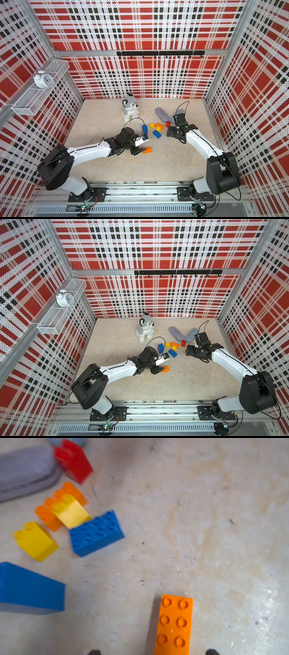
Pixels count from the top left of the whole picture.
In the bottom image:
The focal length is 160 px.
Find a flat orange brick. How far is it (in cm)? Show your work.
Position in the image: (172, 634)
Edges: (156, 632), (190, 636)
Size in pixels = √((190 − 156)² + (636 − 632)²) = 34 px
True size ≈ 3.1 cm
Depth = focal length × true size ÷ size in pixels = 160 × 3.1 ÷ 34 = 14.6 cm
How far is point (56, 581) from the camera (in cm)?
18.6
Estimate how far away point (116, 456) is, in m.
0.26
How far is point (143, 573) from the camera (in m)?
0.19
